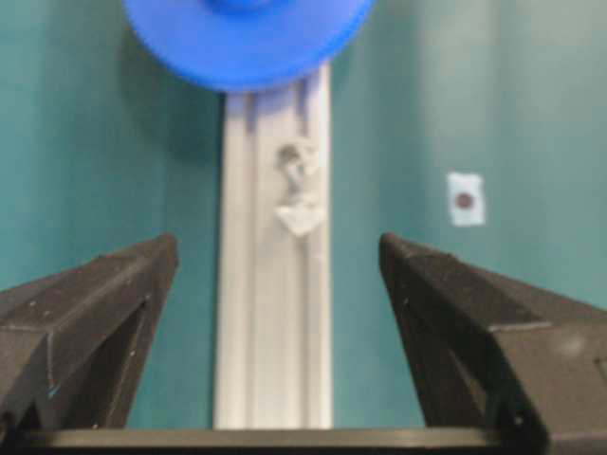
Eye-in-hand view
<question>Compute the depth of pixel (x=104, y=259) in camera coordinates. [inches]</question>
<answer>~5.4 inches.</answer>
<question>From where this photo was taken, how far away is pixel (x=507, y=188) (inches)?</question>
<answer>~14.3 inches.</answer>
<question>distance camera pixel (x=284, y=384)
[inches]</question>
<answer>~13.0 inches.</answer>
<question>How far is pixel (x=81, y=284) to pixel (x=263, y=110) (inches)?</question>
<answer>~10.4 inches.</answer>
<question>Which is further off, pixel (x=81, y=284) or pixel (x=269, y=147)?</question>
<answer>Pixel (x=269, y=147).</answer>
